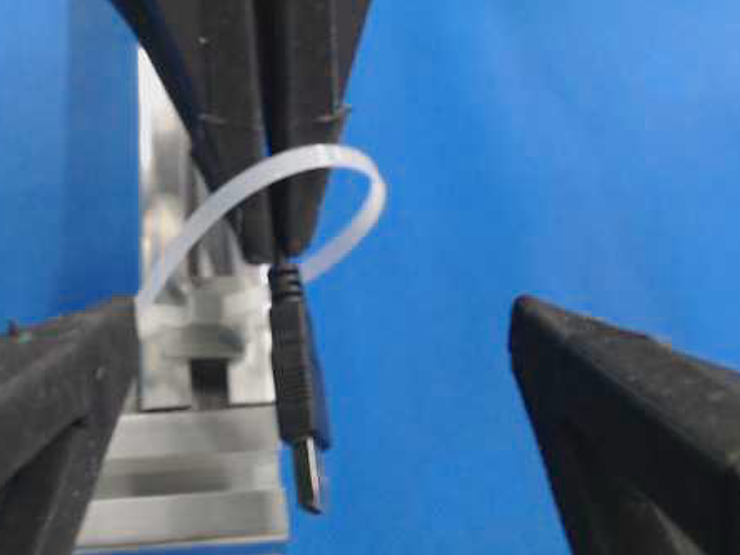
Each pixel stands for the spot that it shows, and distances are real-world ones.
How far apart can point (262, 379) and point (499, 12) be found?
0.176m

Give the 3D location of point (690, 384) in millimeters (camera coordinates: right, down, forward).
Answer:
(32, 11, 108)

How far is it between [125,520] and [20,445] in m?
0.103

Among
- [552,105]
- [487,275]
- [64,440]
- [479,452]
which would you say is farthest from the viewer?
[552,105]

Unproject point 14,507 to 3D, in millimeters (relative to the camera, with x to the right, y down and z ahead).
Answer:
(-42, 27, 123)

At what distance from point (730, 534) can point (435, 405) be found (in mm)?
176

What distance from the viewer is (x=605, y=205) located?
30.8cm

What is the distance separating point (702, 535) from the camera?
0.307 feet

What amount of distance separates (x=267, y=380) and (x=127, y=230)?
0.074 m

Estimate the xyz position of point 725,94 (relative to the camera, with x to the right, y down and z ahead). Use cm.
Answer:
(11.2, -5.8, 34.1)

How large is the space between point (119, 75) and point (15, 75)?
3.0 cm

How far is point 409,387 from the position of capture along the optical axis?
265 millimetres

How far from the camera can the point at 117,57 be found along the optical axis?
0.310 m

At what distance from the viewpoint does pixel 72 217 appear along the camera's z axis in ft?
0.907

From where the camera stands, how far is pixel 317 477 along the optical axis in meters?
0.193

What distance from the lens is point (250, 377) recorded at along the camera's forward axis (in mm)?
225

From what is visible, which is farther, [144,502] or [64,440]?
[144,502]

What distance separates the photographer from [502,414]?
0.264 meters

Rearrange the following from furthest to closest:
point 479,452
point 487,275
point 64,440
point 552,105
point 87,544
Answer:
point 552,105
point 487,275
point 479,452
point 87,544
point 64,440

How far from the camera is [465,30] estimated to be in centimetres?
34.1

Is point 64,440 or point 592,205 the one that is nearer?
point 64,440

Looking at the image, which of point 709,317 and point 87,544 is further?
point 709,317

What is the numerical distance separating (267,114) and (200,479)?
7.5 centimetres
